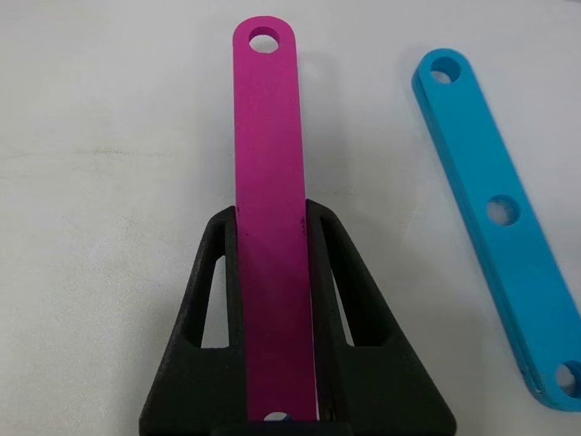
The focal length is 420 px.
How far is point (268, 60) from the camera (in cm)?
13.0
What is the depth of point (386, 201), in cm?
13.7
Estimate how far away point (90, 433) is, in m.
0.124
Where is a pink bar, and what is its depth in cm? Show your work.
Location: (270, 168)
Edge pixels: (235, 221), (305, 217)
Apparent span = √((305 - 235)² + (221 - 217)²) = 70 px
True span ≈ 2.0 cm
Depth = focal length · true span / apparent span = 420 · 2.0 / 70 = 12.0 cm
